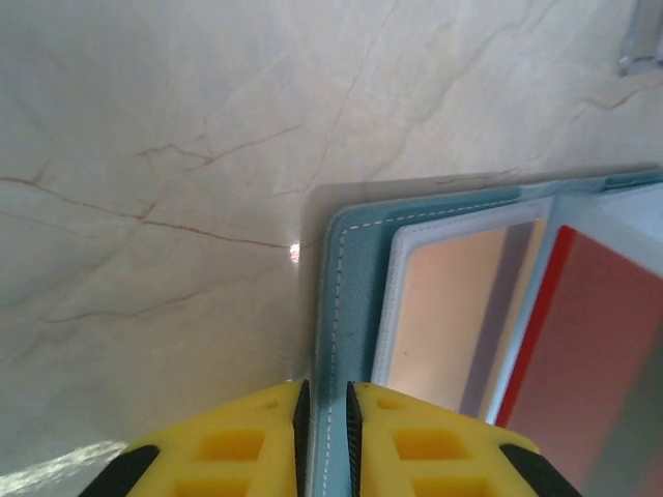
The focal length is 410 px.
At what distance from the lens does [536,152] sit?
11.0 centimetres

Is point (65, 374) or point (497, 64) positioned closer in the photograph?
point (65, 374)

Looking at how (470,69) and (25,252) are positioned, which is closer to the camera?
(25,252)

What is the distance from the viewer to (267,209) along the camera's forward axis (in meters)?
0.07

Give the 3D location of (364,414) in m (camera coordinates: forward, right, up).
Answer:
(0.072, 0.007, -0.029)

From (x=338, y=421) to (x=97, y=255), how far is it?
70 millimetres

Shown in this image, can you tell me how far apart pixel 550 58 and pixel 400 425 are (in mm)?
92

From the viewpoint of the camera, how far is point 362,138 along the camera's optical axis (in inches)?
3.13

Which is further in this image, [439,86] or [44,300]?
[439,86]

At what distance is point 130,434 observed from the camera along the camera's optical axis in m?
0.08

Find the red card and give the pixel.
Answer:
(591,352)

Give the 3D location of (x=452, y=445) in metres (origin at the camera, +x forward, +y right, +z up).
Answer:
(0.067, 0.021, -0.033)

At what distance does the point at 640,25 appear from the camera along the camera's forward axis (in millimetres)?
111

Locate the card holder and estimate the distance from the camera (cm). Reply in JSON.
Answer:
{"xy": [337, 311], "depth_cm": 8.7}

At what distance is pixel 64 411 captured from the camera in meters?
0.07

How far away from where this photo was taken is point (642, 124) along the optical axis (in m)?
0.13

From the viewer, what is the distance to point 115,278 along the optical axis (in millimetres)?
66

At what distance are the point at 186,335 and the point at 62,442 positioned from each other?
0.093ft

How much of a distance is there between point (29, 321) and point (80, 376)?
14 mm
